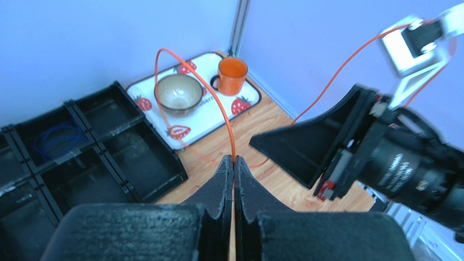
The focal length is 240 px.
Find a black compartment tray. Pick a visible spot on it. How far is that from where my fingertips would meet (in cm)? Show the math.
Where the fingertips would meet: pixel (234, 162), depth ≈ 14.9 cm
Black compartment tray: pixel (145, 162), depth ≈ 58.5 cm
Ahead = object depth - fingertip depth = 58.5 - 14.9 = 43.6 cm
Right of the fingertips ≈ -22.2 cm
Down from the fingertips ≈ 5.5 cm
Distance = √(ahead² + right² + down²) = √(43.6² + (-22.2)² + 5.5²) = 49.2 cm
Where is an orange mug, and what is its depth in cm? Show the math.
Pixel: (232, 70)
Edges: (221, 93), (238, 59)
Span in the image = √((238 - 221)² + (93 - 59)²) = 38 px
Real span ≈ 11.5 cm
Distance from the camera = focal length · real span / span in the image = 240 · 11.5 / 38 = 72.6 cm
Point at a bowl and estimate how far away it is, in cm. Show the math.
Pixel: (179, 96)
Edges: (158, 86), (199, 102)
Span in the image = √((199 - 158)² + (102 - 86)²) = 44 px
Real span ≈ 12.0 cm
Distance from the camera = focal length · real span / span in the image = 240 · 12.0 / 44 = 65.5 cm
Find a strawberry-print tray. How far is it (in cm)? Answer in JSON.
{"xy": [192, 126], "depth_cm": 66.4}
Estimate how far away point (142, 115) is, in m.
0.560
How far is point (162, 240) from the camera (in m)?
0.030
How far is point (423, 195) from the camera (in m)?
0.175
